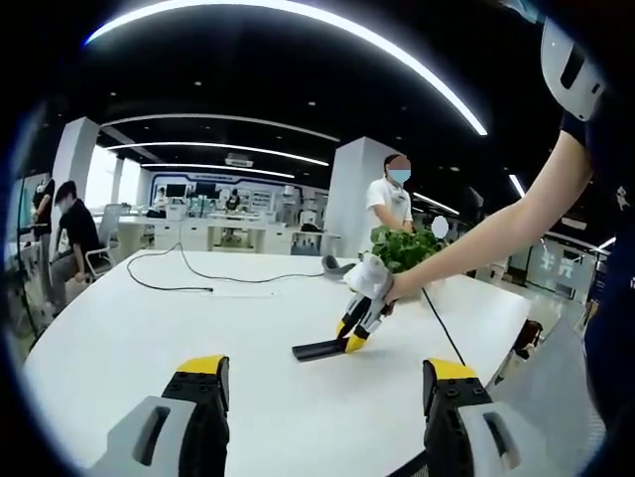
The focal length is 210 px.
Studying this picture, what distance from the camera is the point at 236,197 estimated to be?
502.8 centimetres

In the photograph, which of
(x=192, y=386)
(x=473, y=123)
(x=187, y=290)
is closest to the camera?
(x=192, y=386)

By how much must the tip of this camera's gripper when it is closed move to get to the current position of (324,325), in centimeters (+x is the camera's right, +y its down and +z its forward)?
(-0.5, 12.0, 39.5)

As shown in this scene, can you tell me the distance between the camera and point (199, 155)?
4.261 m

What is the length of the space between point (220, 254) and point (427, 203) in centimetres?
491.9

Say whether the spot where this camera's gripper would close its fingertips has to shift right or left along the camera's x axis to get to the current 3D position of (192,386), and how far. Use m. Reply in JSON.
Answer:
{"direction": "left", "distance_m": 0.055}

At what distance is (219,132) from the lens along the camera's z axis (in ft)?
10.555

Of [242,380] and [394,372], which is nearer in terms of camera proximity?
[242,380]

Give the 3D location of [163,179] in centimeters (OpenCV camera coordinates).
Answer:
(-434.3, -209.5, 393.9)

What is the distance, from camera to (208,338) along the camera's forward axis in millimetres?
365

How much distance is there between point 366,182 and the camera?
3183 millimetres

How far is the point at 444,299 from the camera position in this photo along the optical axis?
845 mm

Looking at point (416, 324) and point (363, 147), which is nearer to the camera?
point (416, 324)

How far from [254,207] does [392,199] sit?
4.477 meters

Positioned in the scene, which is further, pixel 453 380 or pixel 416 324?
pixel 416 324

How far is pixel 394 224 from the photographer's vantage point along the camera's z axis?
5.277ft

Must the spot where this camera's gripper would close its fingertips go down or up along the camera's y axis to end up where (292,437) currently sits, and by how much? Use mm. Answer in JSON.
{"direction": "down", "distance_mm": 181}

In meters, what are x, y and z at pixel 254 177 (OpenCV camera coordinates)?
(-2.005, -2.219, 5.152)

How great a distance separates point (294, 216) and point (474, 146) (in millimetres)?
3235

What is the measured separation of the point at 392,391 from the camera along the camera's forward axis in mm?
306

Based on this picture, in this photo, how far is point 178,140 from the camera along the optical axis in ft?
10.610

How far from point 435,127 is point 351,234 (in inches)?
82.17

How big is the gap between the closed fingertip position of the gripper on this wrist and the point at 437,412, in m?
0.081

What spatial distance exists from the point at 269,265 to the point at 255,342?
0.623 metres

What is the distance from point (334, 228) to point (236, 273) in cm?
301.1

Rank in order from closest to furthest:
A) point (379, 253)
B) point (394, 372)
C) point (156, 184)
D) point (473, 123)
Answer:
point (394, 372)
point (379, 253)
point (473, 123)
point (156, 184)

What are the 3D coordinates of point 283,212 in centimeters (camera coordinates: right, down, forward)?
(-77.2, -80.4, 349.0)
